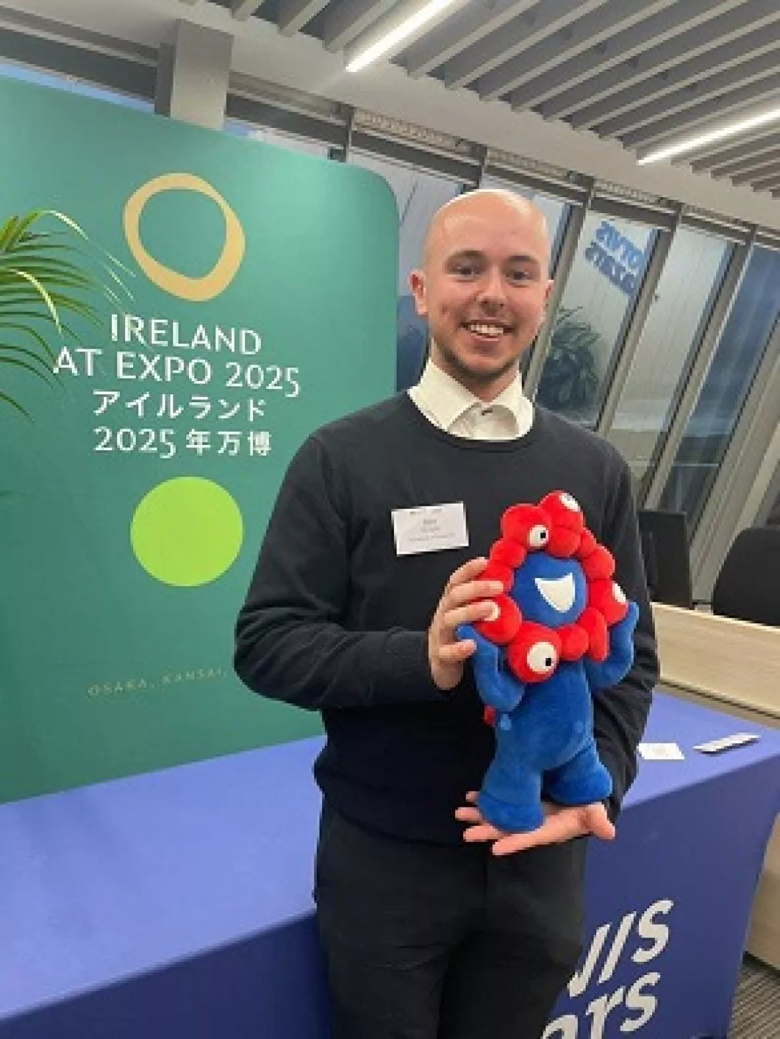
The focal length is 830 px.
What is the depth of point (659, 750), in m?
1.989
